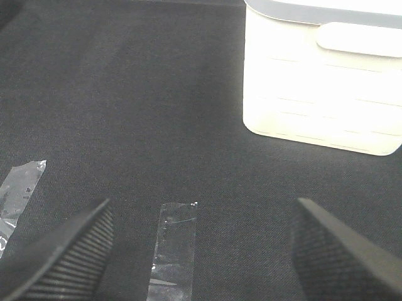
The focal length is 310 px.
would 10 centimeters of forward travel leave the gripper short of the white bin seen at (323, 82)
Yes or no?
yes
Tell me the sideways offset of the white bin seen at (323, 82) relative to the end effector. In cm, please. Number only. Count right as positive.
13.7
